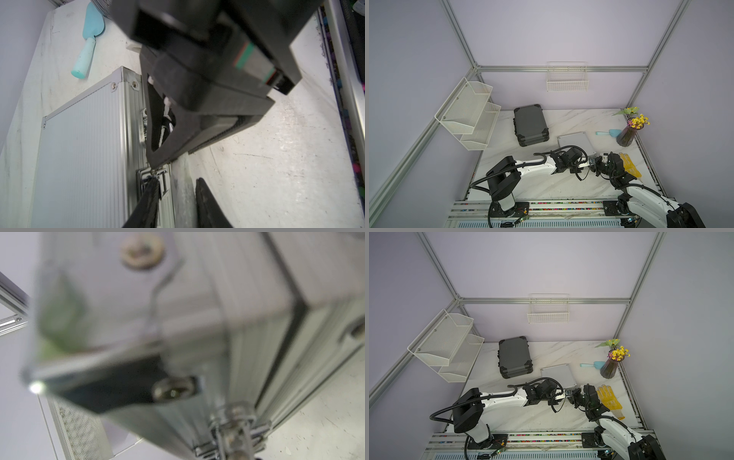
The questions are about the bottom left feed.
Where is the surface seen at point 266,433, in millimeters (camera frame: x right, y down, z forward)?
(32, 31, 89)

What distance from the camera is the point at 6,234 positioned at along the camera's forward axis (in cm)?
61.5

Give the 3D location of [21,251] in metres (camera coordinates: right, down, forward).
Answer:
(-0.370, -0.213, 0.668)

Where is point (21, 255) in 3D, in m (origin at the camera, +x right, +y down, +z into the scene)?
(-0.377, -0.207, 0.680)

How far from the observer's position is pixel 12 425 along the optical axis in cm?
83.5

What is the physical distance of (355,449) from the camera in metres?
0.15

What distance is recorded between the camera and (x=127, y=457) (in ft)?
2.58

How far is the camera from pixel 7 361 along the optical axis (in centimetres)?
88.6

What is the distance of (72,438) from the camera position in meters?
0.70

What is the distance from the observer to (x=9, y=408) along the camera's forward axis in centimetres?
84.8

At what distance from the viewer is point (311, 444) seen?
212 millimetres

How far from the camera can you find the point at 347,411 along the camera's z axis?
0.468 feet

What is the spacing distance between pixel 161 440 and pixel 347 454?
0.513 feet
